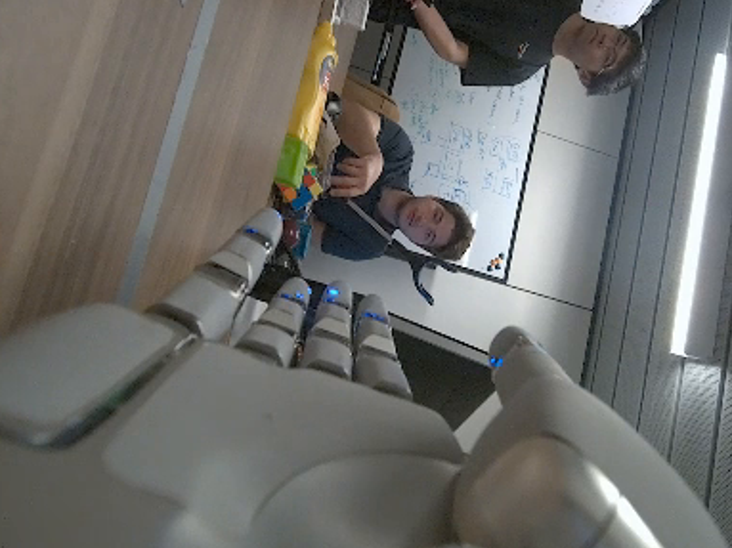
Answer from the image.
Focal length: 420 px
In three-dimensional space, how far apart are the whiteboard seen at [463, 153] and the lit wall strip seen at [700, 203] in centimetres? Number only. 103
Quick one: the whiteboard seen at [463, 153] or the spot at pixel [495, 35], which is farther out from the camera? whiteboard seen at [463, 153]
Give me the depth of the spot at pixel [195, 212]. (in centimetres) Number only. 31
